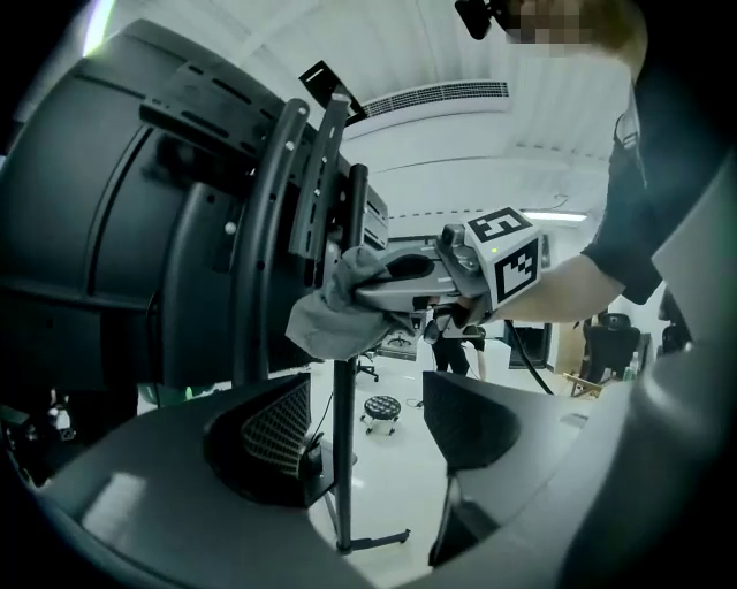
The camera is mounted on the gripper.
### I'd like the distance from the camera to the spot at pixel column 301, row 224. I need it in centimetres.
The spot at pixel column 301, row 224 sits about 29.2 cm away.

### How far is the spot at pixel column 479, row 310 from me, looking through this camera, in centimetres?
About 15.3 cm from the camera.

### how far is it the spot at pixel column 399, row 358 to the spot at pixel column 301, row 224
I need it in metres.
The distance is about 3.680 m.

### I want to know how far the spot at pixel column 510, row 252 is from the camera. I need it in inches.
That's 4.7 in.

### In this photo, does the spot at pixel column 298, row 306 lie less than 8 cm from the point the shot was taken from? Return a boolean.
False

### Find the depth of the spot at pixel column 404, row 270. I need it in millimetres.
Depth: 213 mm.

